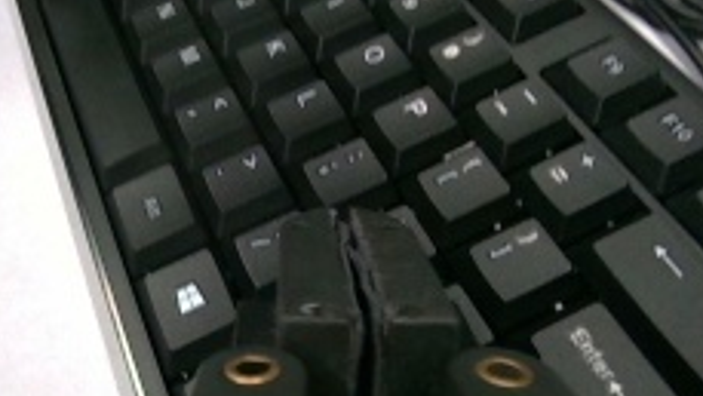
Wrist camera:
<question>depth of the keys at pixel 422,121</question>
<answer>5.6 inches</answer>
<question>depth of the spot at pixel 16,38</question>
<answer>7.8 inches</answer>
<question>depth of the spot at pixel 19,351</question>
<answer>5.5 inches</answer>
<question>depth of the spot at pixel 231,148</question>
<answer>5.8 inches</answer>
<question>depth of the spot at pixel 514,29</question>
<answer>6.2 inches</answer>
